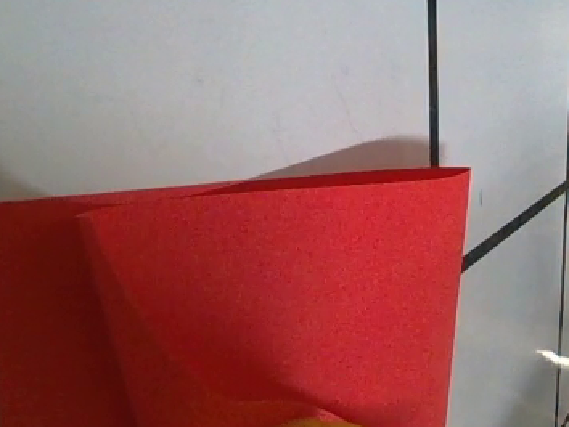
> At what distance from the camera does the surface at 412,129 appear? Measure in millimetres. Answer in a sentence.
The z-distance from the camera to the surface at 412,129 is 121 mm.
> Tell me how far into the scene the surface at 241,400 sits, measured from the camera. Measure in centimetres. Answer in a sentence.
Looking through the camera, the surface at 241,400 is about 8.3 cm away.
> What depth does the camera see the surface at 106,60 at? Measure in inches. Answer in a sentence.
The surface at 106,60 is at a depth of 2.6 in.
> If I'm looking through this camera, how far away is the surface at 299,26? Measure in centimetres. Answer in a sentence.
Measured from the camera, the surface at 299,26 is 9.1 cm away.
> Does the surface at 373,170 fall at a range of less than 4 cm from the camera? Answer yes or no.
no
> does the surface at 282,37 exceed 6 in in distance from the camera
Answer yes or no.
no
